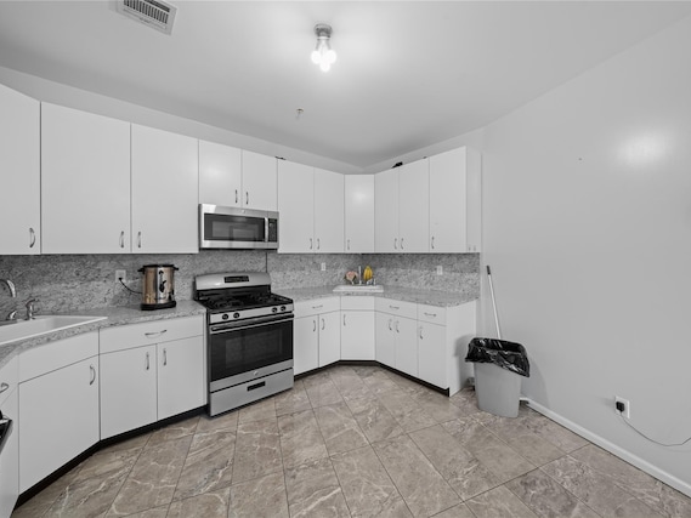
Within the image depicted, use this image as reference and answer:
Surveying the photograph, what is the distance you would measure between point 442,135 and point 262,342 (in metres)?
2.88

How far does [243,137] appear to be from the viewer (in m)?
3.23

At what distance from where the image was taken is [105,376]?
2023mm

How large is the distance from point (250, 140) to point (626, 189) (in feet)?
11.2

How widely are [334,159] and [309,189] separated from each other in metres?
1.00

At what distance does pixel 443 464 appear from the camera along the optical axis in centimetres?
181

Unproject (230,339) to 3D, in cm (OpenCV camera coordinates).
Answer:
(-97, 68, 247)

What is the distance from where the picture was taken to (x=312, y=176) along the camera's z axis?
3.39m

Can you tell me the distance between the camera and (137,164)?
7.68 feet

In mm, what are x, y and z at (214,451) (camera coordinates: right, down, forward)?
(-892, 1332, 2008)

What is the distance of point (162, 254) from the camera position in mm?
2712

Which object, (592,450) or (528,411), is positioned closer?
(592,450)

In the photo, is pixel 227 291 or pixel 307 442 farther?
pixel 227 291

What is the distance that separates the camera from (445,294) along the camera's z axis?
10.2ft

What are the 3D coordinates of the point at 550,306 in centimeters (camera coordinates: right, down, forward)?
(171, 39, 223)

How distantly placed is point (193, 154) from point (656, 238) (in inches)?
137

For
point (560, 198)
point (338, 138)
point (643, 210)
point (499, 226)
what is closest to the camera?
point (643, 210)

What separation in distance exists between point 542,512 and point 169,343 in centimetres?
263

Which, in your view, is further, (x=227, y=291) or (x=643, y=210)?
(x=227, y=291)

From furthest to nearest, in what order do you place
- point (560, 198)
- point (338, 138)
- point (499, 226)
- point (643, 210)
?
point (338, 138)
point (499, 226)
point (560, 198)
point (643, 210)

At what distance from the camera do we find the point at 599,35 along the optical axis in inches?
64.3

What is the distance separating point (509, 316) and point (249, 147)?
10.7ft

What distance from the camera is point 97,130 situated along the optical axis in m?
2.17
